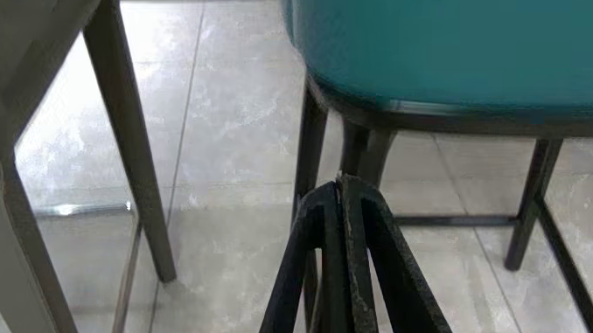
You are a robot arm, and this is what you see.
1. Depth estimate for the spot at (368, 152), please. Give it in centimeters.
47.7 centimeters
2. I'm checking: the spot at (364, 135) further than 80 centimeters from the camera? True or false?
false
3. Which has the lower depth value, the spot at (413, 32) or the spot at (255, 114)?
the spot at (413, 32)
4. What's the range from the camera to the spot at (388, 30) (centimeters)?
35.6 centimeters
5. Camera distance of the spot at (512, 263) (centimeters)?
99.9 centimeters
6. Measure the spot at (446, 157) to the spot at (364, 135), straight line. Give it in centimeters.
87.9 centimeters
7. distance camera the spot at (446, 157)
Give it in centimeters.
129.9 centimeters
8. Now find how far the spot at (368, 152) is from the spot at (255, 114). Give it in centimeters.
99.8 centimeters
